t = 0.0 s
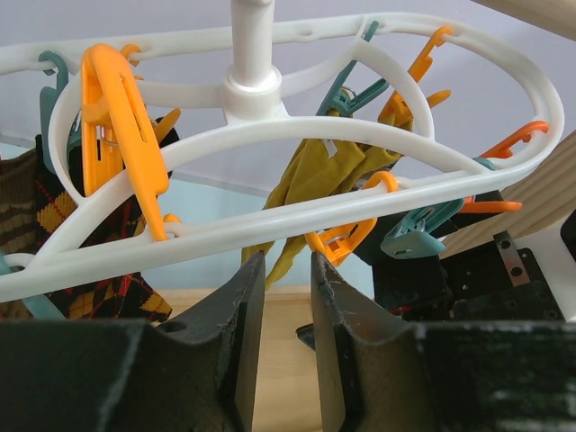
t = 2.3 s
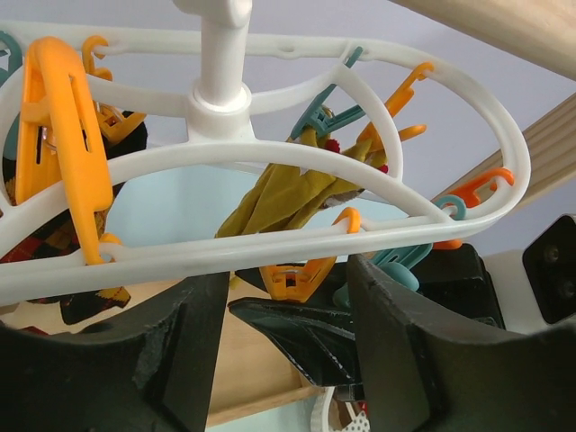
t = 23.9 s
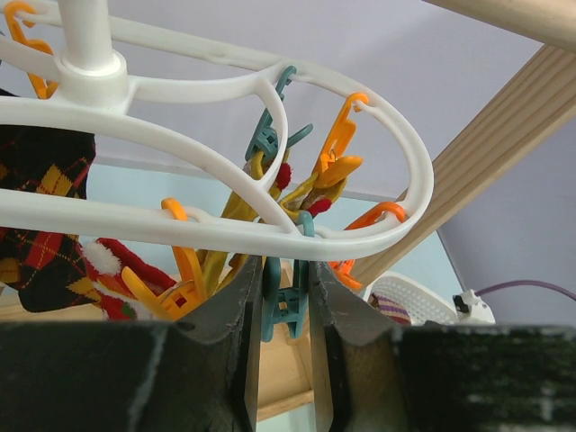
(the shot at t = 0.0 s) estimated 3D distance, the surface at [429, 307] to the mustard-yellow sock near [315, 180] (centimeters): 11.9
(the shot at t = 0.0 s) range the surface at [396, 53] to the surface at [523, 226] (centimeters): 39.8
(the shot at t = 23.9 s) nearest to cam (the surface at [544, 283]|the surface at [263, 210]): surface at [263, 210]
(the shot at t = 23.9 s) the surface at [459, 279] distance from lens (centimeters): 89.1
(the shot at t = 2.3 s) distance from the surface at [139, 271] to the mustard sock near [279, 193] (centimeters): 6.9
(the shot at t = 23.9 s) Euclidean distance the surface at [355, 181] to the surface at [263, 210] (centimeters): 77.5
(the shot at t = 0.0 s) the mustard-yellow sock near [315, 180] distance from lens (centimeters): 19.0
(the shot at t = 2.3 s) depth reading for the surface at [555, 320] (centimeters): 16.9
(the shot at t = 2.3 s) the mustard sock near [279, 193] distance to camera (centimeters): 15.5
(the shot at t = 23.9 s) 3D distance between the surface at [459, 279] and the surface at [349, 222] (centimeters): 33.1
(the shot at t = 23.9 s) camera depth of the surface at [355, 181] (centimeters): 87.7
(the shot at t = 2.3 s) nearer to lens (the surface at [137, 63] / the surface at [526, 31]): surface at [526, 31]
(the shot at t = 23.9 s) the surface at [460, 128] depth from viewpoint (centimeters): 78.5
